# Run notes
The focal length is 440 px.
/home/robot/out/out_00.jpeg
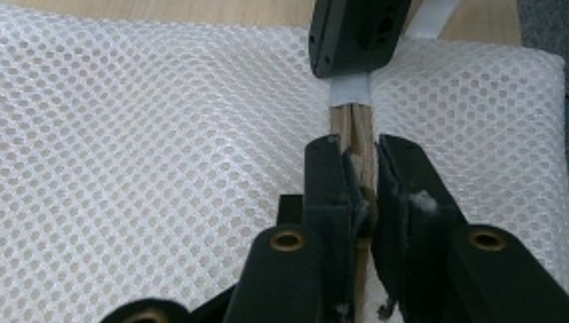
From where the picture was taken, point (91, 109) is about 15 centimeters away.
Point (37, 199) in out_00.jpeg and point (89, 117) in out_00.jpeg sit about 3 centimeters from each other.
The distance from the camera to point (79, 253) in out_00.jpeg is 13 centimeters.
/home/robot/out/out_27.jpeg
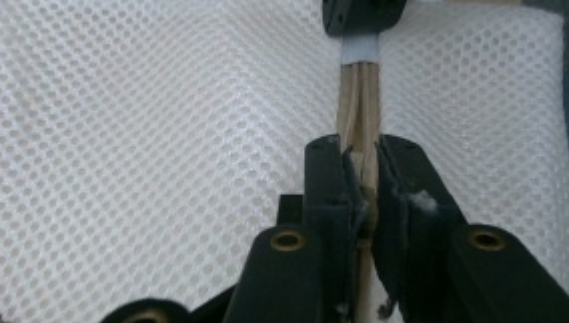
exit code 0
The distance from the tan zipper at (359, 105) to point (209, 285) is 7 centimeters.
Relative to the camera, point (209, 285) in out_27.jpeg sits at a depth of 13 centimeters.
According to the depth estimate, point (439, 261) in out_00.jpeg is 7 centimeters from the camera.
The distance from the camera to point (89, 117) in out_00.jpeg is 15 centimeters.
